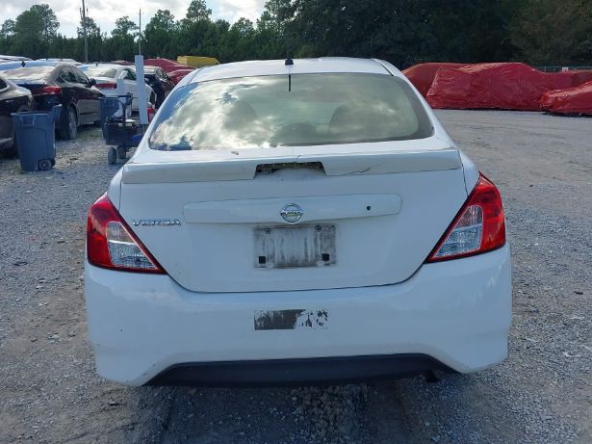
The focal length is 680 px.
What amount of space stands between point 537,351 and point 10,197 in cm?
692

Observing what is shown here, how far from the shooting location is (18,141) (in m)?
10.3

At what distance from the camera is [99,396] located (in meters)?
3.53

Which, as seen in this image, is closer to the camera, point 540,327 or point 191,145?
point 191,145

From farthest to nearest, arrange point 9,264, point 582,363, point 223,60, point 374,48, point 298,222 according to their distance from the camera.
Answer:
point 223,60
point 374,48
point 9,264
point 582,363
point 298,222

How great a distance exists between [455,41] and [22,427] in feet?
152

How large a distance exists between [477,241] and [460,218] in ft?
0.44

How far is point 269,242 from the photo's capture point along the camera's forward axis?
8.92ft

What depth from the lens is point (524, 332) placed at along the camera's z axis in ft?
14.1

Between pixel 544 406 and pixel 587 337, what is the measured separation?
1.02 meters

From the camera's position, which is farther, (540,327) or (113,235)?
(540,327)

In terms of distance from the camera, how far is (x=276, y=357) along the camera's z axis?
8.94 feet

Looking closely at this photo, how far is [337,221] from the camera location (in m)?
2.71

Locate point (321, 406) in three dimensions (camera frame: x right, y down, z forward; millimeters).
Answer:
(126, 935, 3423)

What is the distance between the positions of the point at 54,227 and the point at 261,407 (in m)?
4.39

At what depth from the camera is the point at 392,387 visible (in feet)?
11.9

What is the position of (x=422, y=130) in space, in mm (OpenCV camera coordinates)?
(600, -435, 3271)

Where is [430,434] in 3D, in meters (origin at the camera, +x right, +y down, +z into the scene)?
(0.63, 0.99, 3.15)

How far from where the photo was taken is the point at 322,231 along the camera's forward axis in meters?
2.73

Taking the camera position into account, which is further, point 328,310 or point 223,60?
point 223,60

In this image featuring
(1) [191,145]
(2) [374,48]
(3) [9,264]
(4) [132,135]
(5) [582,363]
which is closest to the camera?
(1) [191,145]

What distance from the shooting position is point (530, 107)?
2532 cm

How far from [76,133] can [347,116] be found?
41.5 ft
